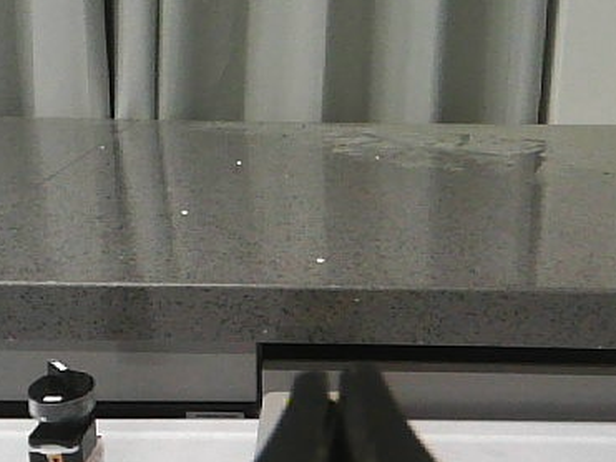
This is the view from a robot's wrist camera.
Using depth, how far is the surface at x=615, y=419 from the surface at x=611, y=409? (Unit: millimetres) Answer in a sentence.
The actual distance between the surface at x=615, y=419 and the surface at x=611, y=409 is close to 7 millimetres.
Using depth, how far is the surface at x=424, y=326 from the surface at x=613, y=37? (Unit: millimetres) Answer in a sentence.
The actual distance between the surface at x=424, y=326 and the surface at x=613, y=37 is close to 745 millimetres.
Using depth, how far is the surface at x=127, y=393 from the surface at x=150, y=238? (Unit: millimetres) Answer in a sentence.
The actual distance between the surface at x=127, y=393 and the surface at x=150, y=238 is close to 118 millimetres.
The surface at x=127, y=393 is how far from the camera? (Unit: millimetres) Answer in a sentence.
The estimated depth of the surface at x=127, y=393 from the camera is 556 millimetres.
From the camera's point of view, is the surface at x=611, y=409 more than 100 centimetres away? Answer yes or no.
No
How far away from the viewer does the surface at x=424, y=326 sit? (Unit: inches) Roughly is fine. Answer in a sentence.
From the viewpoint of this photo, the surface at x=424, y=326 is 21 inches away.
